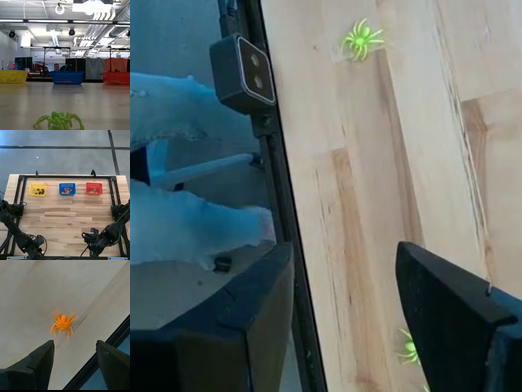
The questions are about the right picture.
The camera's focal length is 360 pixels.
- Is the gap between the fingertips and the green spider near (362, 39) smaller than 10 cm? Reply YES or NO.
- NO.
